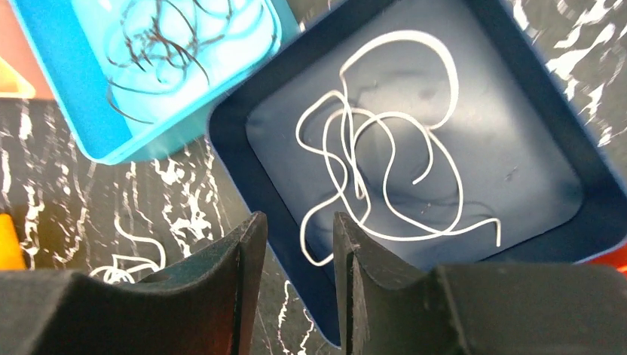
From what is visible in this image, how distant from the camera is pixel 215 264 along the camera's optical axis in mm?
83

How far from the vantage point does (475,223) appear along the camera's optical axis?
0.735ft

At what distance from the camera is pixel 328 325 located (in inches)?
8.64

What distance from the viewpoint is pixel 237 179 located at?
0.715 ft

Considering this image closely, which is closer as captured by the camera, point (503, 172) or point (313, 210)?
point (503, 172)

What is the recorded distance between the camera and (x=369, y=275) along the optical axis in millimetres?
73

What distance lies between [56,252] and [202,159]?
0.736ft

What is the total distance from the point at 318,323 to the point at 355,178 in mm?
104

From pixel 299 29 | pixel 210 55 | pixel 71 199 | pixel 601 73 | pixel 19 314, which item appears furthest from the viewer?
pixel 71 199

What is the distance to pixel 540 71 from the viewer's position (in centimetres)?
16.4

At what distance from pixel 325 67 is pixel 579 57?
161 millimetres

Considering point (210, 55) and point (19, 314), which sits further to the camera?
point (210, 55)

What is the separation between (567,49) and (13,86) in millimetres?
436

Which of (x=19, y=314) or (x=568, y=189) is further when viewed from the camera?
(x=568, y=189)

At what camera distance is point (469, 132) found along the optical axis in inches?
8.62

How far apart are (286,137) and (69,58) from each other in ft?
0.653

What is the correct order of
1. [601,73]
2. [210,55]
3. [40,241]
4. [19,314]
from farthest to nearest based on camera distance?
[40,241] → [210,55] → [601,73] → [19,314]

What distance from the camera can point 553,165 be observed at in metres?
0.206

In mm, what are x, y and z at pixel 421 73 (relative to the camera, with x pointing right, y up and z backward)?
(74, 71, -224)

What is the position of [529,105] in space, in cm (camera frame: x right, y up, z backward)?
(13.8, 4.6, -20.6)

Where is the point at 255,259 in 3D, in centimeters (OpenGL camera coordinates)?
(-2.1, -3.0, -12.0)

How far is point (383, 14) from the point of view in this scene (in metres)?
0.226

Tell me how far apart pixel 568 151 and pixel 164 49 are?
0.309 meters
